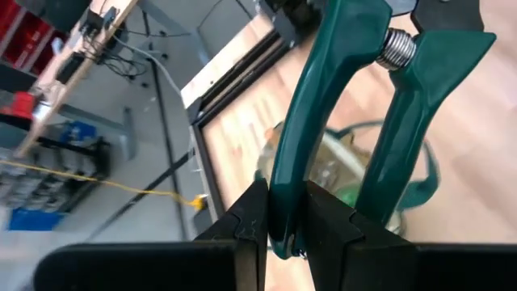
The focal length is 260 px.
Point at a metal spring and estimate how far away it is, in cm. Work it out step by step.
Location: (397, 47)
Edge pixels: (390, 69), (405, 32)
Size in the image = sqrt((405 - 390)**2 + (69 - 32)**2) = 40 px
Actual size ~ 1.2 cm
Depth = focal length * actual size / size in the image = 260 * 1.2 / 40 = 7.8 cm
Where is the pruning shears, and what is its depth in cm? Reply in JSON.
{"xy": [400, 133], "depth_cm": 8.6}
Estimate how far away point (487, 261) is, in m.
0.04
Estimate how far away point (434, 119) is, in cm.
38.1
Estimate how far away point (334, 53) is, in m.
0.08
